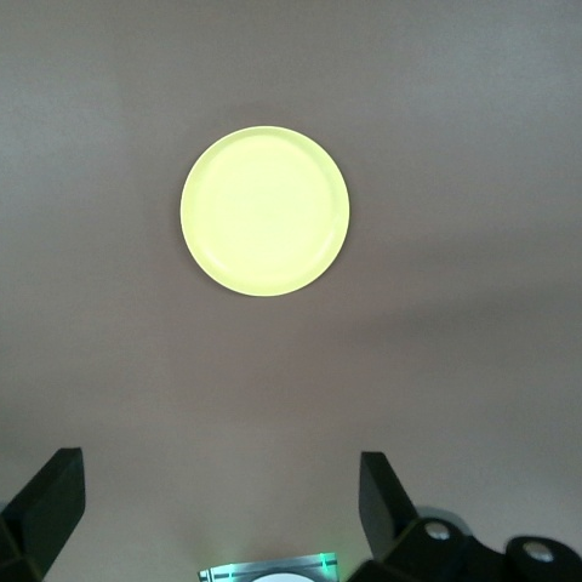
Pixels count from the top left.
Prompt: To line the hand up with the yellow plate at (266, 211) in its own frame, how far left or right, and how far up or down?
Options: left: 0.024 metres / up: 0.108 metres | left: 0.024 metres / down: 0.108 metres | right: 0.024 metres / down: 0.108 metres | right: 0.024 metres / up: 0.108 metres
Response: right: 0.024 metres / up: 0.108 metres

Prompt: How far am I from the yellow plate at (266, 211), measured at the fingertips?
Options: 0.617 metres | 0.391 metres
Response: 0.391 metres

